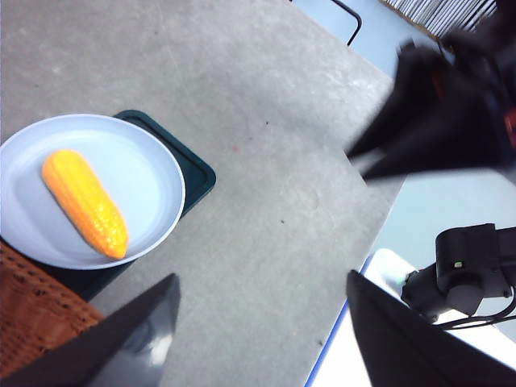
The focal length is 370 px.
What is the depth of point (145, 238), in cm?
41.9
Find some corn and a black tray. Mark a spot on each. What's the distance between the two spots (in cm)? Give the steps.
Corn: at (85, 202), depth ≈ 39.3 cm
Black tray: at (194, 165), depth ≈ 51.2 cm
Difference in the image plane ≈ 10.6 cm
Depth difference = 51.2 - 39.3 = 11.9 cm
Distance = √(difference in the image plane² + depth difference²) = √(10.6² + 11.9²) = 15.9 cm
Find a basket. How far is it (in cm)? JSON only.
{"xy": [28, 310], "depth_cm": 31.2}
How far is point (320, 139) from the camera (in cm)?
64.8
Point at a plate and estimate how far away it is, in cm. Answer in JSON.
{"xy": [154, 157], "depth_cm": 48.7}
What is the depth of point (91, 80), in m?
0.529
